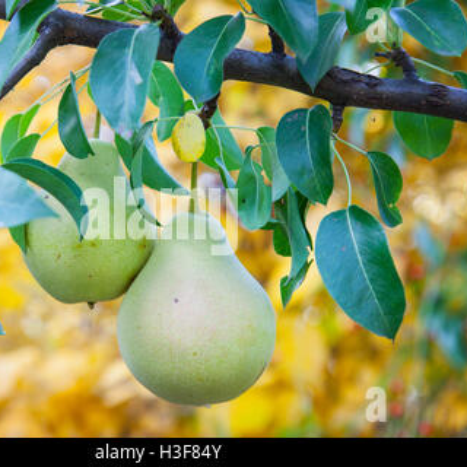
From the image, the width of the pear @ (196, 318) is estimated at nine centimetres.
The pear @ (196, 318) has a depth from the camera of fifty-five centimetres.
